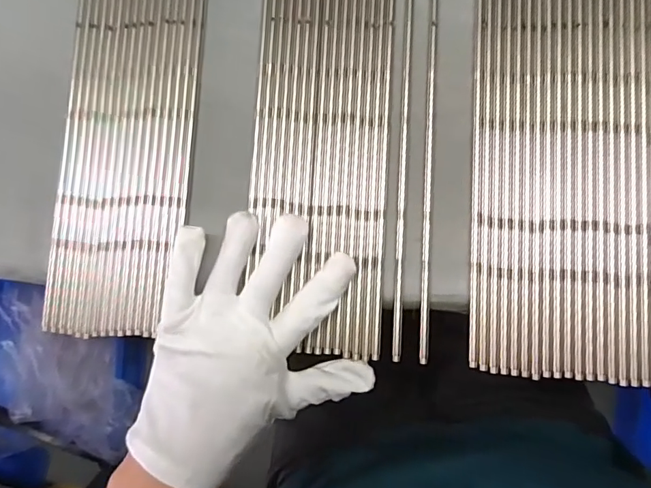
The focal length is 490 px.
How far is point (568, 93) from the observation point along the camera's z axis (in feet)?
0.964

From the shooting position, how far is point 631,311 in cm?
27.8

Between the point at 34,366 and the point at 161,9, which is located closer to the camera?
the point at 161,9

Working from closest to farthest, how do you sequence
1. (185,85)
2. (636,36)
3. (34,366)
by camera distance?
(636,36)
(185,85)
(34,366)

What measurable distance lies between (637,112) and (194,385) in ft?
1.010

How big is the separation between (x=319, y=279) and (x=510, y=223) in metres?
0.122

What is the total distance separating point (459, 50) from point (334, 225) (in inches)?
5.43

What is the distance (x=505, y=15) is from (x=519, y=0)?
13 mm

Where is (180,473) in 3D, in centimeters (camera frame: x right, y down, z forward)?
(-8.0, 12.6, 27.0)

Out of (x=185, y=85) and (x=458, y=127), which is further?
(x=185, y=85)

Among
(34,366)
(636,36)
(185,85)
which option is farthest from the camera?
(34,366)

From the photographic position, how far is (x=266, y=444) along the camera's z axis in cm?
51.8

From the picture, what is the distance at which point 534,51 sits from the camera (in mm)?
299

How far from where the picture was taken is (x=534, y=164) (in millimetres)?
296

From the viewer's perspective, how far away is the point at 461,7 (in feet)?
1.020

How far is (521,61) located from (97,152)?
289 mm

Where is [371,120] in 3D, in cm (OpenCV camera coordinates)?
(3.0, -8.0, 31.5)

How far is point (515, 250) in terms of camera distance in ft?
0.964

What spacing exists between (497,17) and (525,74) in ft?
0.136

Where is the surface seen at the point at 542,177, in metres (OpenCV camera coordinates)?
(0.133, -0.041, 0.295)

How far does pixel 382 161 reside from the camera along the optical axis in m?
0.313

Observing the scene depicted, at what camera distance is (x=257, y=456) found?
1.692ft

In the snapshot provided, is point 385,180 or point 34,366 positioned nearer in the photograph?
point 385,180
